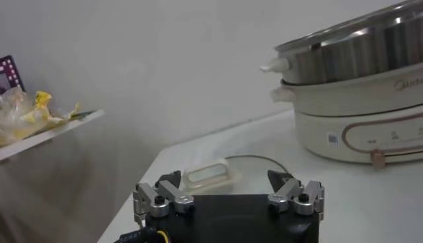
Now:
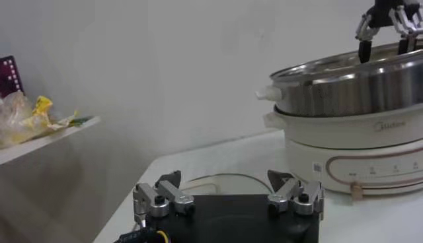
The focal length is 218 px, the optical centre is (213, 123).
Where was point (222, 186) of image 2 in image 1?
[232, 168]
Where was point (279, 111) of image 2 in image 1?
[287, 83]
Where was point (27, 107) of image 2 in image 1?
[26, 102]
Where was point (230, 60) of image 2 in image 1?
[231, 40]
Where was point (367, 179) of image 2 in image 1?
[388, 146]
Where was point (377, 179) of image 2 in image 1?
[400, 144]
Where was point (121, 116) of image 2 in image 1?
[124, 109]
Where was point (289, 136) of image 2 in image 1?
[299, 108]
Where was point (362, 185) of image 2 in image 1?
[384, 152]
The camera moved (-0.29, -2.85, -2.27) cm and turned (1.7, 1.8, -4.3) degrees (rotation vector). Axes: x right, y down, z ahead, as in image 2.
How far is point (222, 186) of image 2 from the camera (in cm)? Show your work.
Match in image 1: (232, 168)
Lens distortion: small
With the camera's turn undone = (232, 168) rotated by (-1.7, -1.8, 4.3) degrees = (222, 176)
Shift in y = 176 - 186 = -10 px
Pixels from centre = 176 - 123 = 53 px
Depth = (focal length * move down - pixels from centre * move ahead) / shift = (218 * (-2.85) - 53 * (-2.27)) / (-10) = (-621.3 - (-120.31)) / (-10) = -500.99 / (-10) = 50.1 cm
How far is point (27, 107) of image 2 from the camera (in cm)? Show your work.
Match in image 1: (26, 102)
Lens distortion: small
With the camera's turn undone = (26, 102) rotated by (-1.7, -1.8, 4.3) degrees = (16, 93)
Shift in y = 93 - 107 = -14 px
Pixels from centre = 93 - 123 = -30 px
Depth = (focal length * move down - pixels from centre * move ahead) / shift = (218 * (-2.85) - (-30) * (-2.27)) / (-14) = (-621.3 - 68.1) / (-14) = -689.4 / (-14) = 49.2 cm
